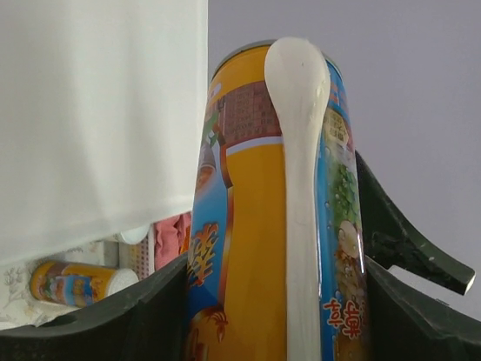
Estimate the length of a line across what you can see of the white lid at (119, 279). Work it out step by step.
True span ~ 4.5 cm
Opposite edges: (108, 285), (134, 272)
Apparent span = sqrt((134 - 108)**2 + (285 - 272)**2) = 29 px
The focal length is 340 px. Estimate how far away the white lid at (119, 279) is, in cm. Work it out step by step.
Distance = focal length * true span / apparent span = 340 * 4.5 / 29 = 52.8 cm
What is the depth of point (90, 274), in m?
0.495
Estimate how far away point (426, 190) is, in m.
0.762
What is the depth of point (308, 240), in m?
0.095
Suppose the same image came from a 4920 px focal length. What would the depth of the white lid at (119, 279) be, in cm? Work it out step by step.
Distance = focal length * true span / apparent span = 4920 * 4.5 / 29 = 763.4 cm
